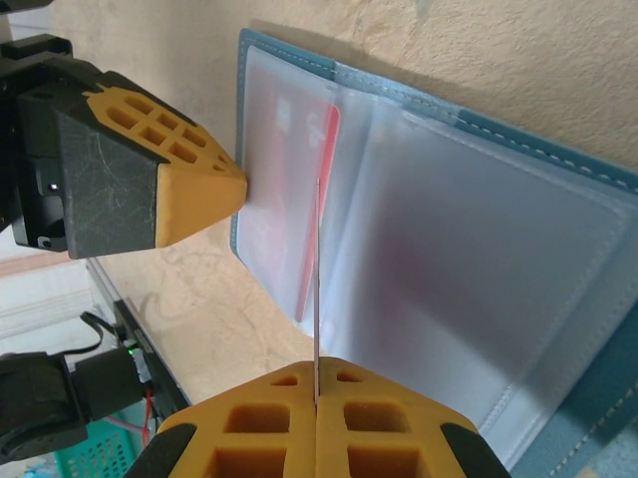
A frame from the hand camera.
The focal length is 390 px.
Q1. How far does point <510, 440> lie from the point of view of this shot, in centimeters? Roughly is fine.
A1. ~10 centimetres.

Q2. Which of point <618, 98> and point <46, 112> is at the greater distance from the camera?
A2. Point <46, 112>.

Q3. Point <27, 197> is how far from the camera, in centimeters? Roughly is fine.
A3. ~14 centimetres.

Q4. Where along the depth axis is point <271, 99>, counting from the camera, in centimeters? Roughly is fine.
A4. ~14 centimetres.

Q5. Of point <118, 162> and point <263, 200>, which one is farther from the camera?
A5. Point <263, 200>.

